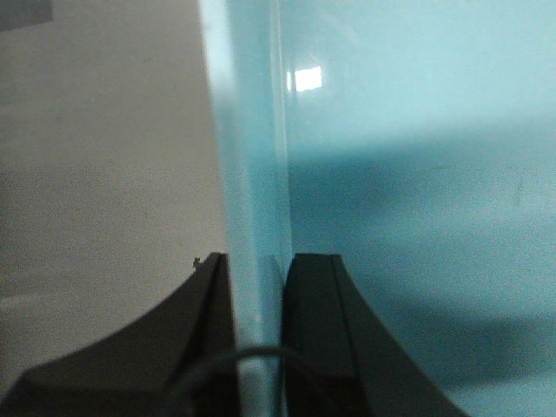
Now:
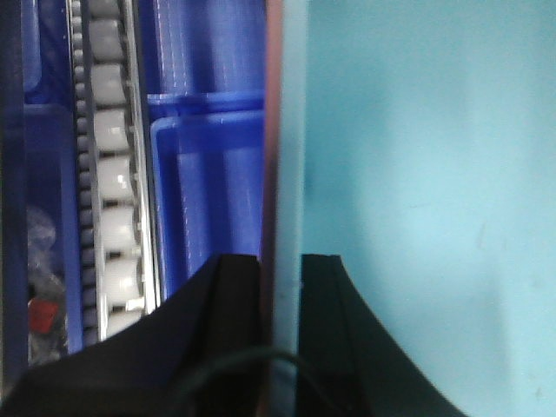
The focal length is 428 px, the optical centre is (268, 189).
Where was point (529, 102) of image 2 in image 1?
out of view
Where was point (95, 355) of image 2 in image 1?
on the gripper
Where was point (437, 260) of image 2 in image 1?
[472, 35]
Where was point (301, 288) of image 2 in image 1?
on the gripper
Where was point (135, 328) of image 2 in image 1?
on the gripper
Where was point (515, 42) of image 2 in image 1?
out of view
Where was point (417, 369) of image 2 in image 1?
on the gripper
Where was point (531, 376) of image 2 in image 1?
out of view
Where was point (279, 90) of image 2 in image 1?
moved
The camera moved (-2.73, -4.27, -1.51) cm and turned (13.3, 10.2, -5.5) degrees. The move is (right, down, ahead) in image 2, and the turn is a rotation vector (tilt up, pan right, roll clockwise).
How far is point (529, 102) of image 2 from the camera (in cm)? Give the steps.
In image 1: out of view, so can't triangulate
Depth by eye ≈ 20.3 cm
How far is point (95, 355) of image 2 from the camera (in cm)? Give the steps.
In image 1: it moves with the camera, so can't triangulate
Depth by eye ≈ 6.7 cm
